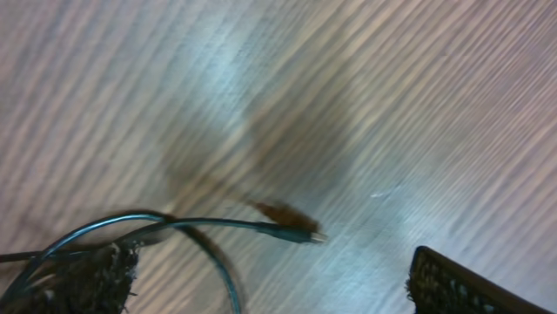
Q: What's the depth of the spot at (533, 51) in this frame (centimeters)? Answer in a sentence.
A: The photo places the spot at (533, 51) at a depth of 17.9 cm.
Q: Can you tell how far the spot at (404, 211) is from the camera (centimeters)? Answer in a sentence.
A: The z-distance from the camera to the spot at (404, 211) is 19.5 cm.
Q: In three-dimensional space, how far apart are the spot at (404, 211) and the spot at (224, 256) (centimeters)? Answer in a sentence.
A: The distance of the spot at (404, 211) from the spot at (224, 256) is about 12.8 cm.
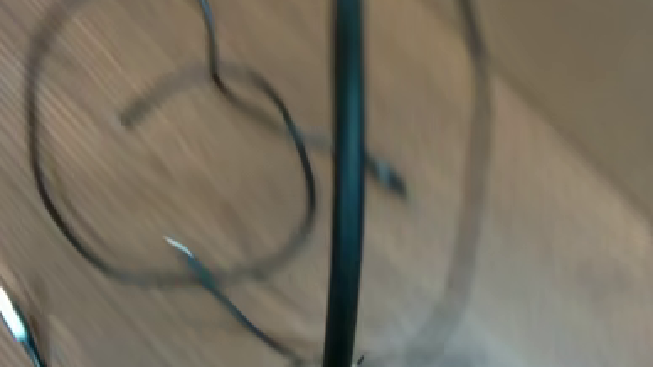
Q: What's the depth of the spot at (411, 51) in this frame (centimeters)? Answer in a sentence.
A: The photo places the spot at (411, 51) at a depth of 45.7 cm.
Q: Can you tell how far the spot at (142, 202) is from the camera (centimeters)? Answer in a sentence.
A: The z-distance from the camera to the spot at (142, 202) is 39.4 cm.
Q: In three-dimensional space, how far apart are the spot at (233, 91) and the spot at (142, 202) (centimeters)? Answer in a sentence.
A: The distance of the spot at (233, 91) from the spot at (142, 202) is about 11.0 cm.
